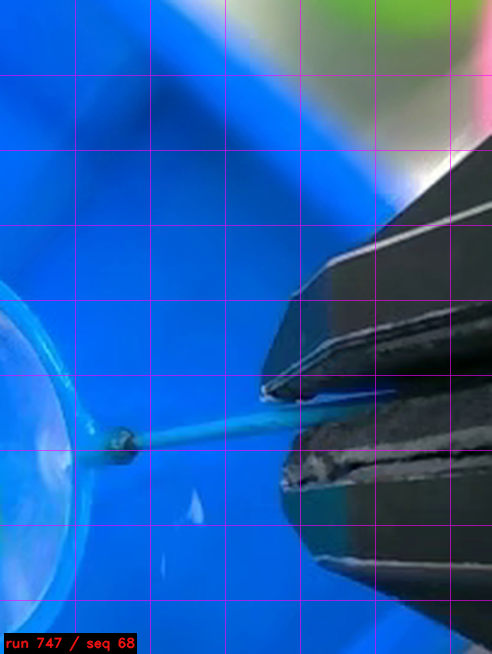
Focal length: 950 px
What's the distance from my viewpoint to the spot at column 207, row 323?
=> about 24.3cm
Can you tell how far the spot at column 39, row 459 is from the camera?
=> about 16.4cm
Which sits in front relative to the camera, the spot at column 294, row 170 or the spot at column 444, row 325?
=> the spot at column 444, row 325
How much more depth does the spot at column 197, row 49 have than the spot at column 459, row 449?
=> about 13.3cm
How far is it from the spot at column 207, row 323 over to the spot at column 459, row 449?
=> about 17.9cm
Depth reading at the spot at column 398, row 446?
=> about 7.1cm
